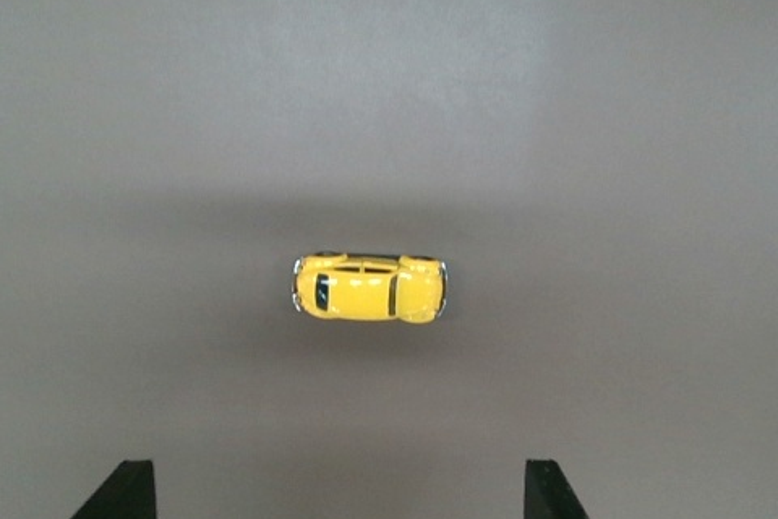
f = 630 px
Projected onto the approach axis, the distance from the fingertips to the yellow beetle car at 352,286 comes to 27 cm.
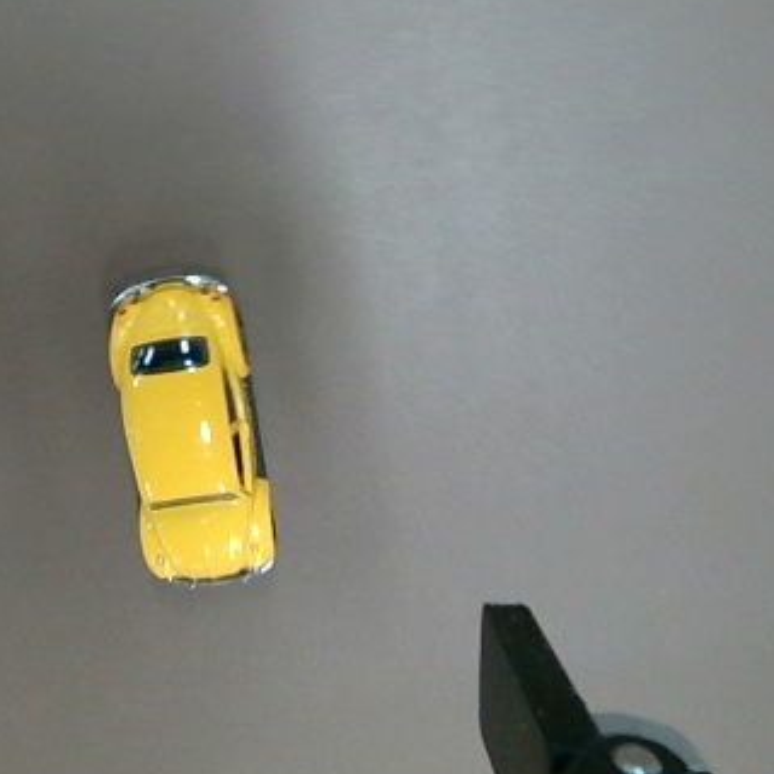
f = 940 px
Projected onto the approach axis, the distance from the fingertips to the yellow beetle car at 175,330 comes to 15 cm.
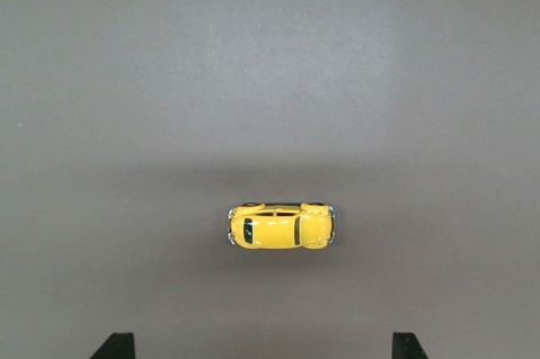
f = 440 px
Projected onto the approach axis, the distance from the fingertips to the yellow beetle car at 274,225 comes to 27 cm.
